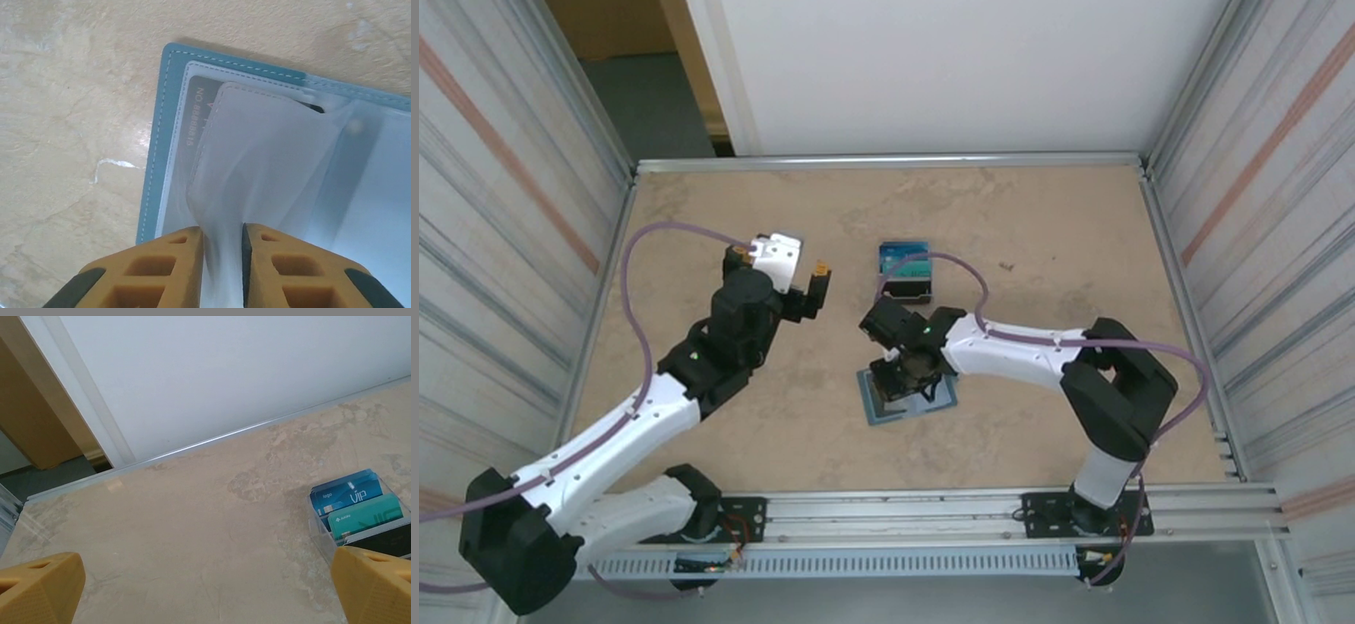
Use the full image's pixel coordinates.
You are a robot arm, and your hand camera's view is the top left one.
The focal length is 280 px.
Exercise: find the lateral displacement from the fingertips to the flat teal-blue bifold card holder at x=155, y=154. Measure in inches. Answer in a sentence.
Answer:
The sideways correction needed to align the end effector with the flat teal-blue bifold card holder at x=155, y=154 is 1.3 in to the left.
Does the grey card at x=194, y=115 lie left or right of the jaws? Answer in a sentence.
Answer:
From the hand's current position, the grey card at x=194, y=115 is to the left.
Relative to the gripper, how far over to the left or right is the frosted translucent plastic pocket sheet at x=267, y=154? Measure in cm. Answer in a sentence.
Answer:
The side-to-side move that centers the gripper on the frosted translucent plastic pocket sheet at x=267, y=154 is 1.7 cm to the right.
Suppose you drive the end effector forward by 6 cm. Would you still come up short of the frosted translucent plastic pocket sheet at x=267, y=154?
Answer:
Nope
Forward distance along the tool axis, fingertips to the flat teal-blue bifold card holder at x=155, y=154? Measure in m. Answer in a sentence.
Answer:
The axial distance from the jaws to the flat teal-blue bifold card holder at x=155, y=154 is 0.044 m.
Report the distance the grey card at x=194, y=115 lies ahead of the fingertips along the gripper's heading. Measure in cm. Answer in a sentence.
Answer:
Ignoring sideways offset, the grey card at x=194, y=115 is ahead of the fingertips along the tool axis by 4.4 cm.
